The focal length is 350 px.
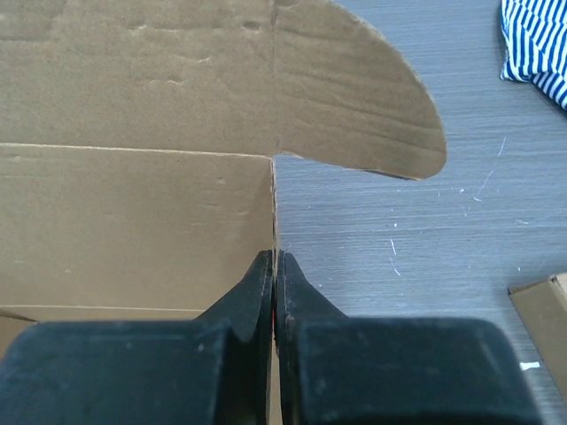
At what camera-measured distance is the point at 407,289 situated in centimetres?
33.7

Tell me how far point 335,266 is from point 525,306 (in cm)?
17.2

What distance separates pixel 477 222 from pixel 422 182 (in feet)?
0.23

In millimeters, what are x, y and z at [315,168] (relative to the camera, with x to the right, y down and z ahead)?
(43, -55, 401)

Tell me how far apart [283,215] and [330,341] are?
345 mm

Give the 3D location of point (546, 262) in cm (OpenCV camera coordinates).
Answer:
(26.5, 4.6, 34.1)

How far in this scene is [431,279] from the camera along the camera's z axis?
1.117ft

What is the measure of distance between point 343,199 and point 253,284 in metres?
0.29

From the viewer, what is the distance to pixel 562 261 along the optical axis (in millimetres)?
341

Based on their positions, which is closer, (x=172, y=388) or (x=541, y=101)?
(x=172, y=388)

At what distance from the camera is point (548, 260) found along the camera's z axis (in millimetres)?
342

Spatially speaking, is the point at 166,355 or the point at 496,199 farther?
the point at 496,199

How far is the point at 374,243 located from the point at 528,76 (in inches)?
11.80

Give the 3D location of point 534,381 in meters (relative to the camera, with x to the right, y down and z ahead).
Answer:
(0.221, 0.142, 0.298)

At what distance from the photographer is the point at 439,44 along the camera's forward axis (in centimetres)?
47.4

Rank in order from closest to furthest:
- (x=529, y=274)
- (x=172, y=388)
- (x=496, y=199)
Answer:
(x=172, y=388)
(x=529, y=274)
(x=496, y=199)

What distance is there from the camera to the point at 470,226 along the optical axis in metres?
0.36

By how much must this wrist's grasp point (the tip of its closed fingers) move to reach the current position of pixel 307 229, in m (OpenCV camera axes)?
(0.033, -0.004, 0.220)

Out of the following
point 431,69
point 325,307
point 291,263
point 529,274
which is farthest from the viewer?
point 431,69

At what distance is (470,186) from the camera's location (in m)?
0.38

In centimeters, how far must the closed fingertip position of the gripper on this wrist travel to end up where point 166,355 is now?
11.7

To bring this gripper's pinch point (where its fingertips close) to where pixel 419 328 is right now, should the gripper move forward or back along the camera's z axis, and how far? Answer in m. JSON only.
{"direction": "back", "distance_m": 0.115}

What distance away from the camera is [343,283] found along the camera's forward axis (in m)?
0.34

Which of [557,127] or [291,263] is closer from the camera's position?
[291,263]

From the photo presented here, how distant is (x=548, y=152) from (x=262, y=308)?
44.8cm

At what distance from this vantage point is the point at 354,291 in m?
0.34

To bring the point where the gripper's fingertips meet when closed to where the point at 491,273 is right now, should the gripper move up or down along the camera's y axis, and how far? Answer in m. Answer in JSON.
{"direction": "down", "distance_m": 0.038}
